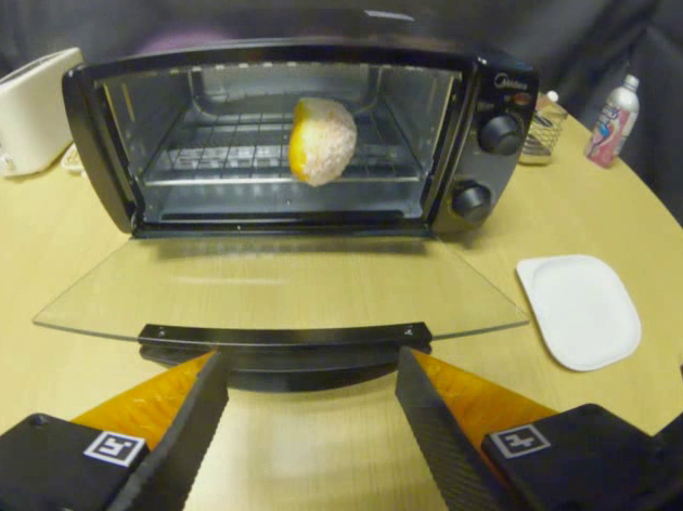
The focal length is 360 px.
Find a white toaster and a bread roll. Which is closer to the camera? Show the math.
White toaster: pixel (24, 110), depth ~ 33.9 cm
Bread roll: pixel (323, 140), depth ~ 23.9 cm
Compare the depths: 23.9 < 33.9
Closer: bread roll
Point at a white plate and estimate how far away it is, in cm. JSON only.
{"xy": [579, 311], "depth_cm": 26.1}
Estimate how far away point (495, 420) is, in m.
0.078
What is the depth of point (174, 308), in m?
0.272
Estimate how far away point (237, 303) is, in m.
0.279
